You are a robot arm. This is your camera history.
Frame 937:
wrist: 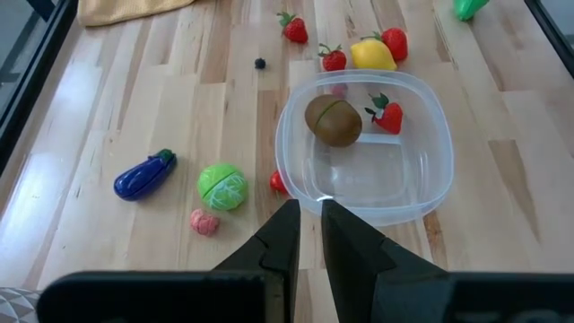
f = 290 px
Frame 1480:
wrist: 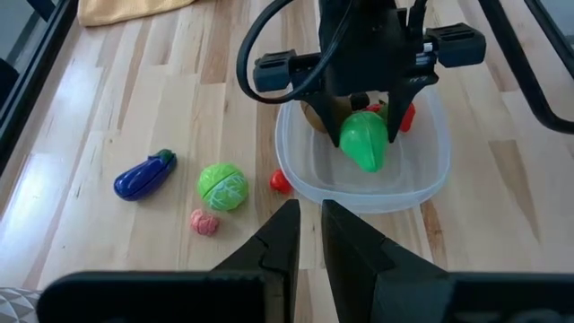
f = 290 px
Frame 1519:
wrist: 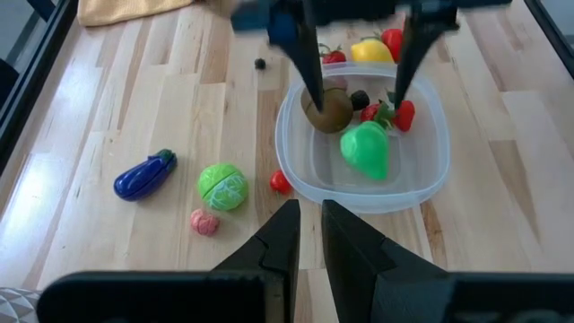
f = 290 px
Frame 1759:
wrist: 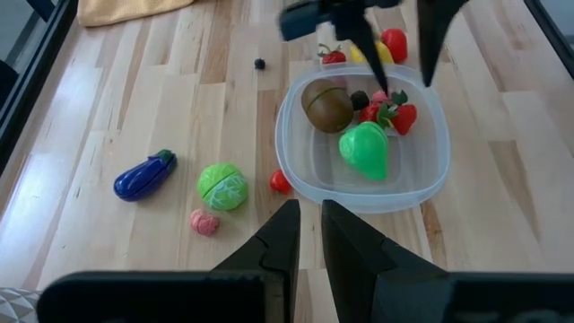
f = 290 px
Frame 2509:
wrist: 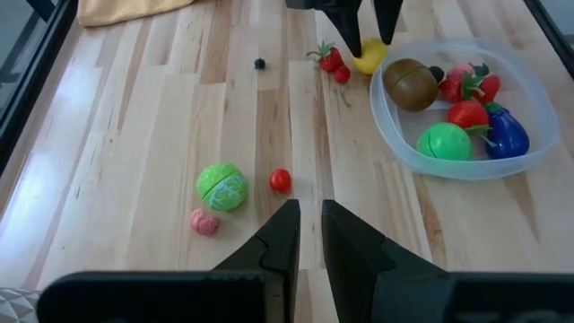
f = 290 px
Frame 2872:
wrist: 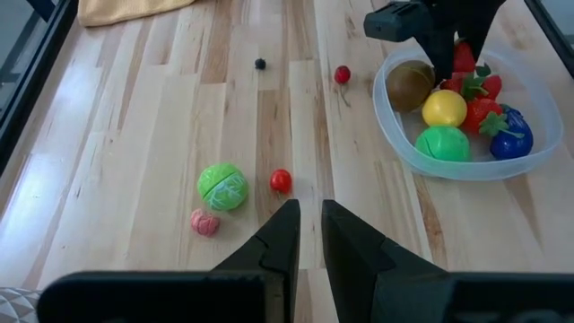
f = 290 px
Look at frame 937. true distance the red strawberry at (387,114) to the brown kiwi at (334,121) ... 0.06 m
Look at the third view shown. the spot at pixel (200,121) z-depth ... 0.37 m
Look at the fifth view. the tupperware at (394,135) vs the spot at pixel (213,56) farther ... the spot at pixel (213,56)
